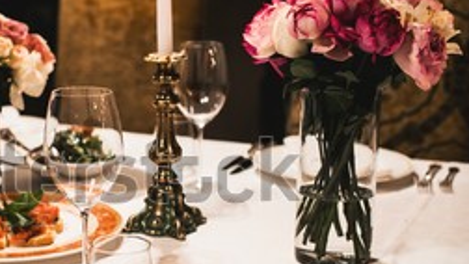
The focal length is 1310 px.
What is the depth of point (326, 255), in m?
1.52
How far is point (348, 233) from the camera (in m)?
1.51
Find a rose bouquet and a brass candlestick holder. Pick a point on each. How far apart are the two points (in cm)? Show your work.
Rose bouquet: pixel (347, 84), depth ≈ 145.5 cm
Brass candlestick holder: pixel (164, 157), depth ≈ 165.8 cm
Gap across the image ≈ 20.3 cm
Depth gap = 165.8 - 145.5 = 20.3 cm
Straight-line distance = √(gap across the image² + depth gap²) = √(20.3² + 20.3²) = 28.7 cm
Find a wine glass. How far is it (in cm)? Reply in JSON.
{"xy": [82, 162], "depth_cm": 139.1}
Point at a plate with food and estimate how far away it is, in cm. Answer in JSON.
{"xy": [6, 227], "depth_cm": 159.2}
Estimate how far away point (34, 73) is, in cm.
172.8
